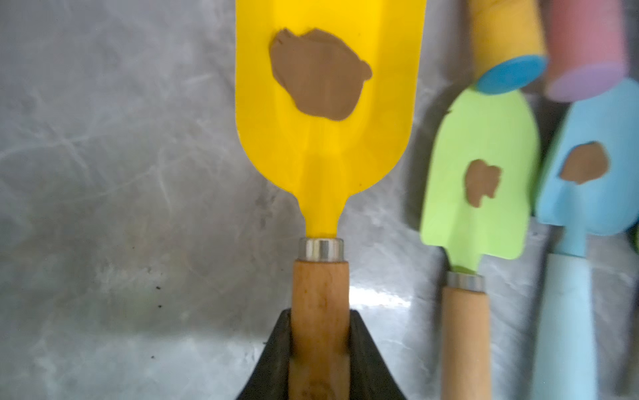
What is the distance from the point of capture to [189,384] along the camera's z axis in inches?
4.75

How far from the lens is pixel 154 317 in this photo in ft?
0.383

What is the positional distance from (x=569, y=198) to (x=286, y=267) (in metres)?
0.177

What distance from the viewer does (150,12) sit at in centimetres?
11.0

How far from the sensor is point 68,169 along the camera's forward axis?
109mm

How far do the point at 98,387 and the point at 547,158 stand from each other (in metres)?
0.271

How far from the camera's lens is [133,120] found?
111 mm

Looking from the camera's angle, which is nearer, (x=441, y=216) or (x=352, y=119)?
(x=352, y=119)

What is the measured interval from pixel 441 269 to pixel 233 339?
126 mm

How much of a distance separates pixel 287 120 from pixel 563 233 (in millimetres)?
175

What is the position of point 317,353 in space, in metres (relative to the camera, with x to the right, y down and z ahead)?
(0.000, 0.047, 0.073)

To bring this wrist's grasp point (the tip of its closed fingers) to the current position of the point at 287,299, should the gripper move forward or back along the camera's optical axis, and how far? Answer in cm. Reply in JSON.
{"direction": "forward", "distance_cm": 2.9}

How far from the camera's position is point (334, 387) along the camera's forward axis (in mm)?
71

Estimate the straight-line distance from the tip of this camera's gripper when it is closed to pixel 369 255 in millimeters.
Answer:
49

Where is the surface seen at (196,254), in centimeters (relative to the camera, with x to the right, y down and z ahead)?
(-6.4, 2.8, 11.8)

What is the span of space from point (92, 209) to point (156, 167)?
36mm

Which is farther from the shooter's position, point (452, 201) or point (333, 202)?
point (452, 201)

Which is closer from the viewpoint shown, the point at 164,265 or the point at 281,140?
the point at 281,140

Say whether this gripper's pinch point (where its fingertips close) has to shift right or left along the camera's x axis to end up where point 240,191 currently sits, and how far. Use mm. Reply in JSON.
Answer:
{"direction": "left", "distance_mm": 41}

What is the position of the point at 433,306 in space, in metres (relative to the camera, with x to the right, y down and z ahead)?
(0.070, 0.061, 0.135)

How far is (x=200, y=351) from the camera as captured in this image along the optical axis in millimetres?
120

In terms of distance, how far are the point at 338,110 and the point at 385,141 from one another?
0.023 m

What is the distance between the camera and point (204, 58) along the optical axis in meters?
0.114

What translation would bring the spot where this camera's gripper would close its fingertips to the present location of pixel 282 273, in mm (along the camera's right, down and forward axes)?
(-20, -11, 28)

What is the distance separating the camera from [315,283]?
78 millimetres
